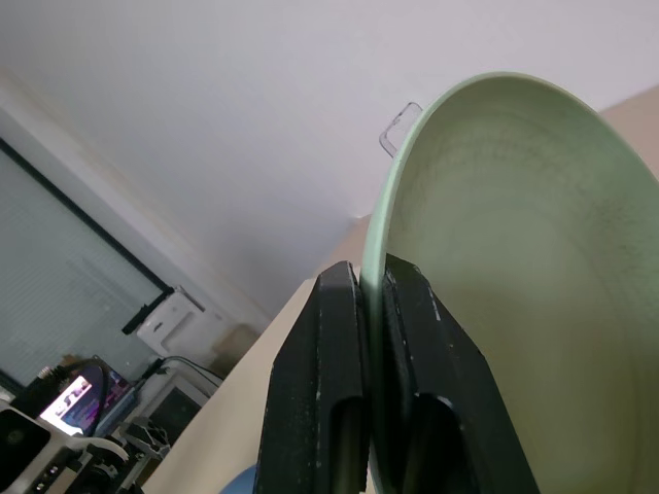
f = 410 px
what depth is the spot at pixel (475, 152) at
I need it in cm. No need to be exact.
About 14 centimeters
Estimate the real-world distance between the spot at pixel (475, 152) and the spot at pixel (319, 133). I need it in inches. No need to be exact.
About 29 inches
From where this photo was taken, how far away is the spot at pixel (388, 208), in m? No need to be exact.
About 0.09 meters
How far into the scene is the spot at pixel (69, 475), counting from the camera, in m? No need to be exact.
About 0.24 meters
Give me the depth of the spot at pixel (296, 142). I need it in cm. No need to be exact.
About 89 centimeters
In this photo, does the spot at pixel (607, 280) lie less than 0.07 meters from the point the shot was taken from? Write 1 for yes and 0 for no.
0
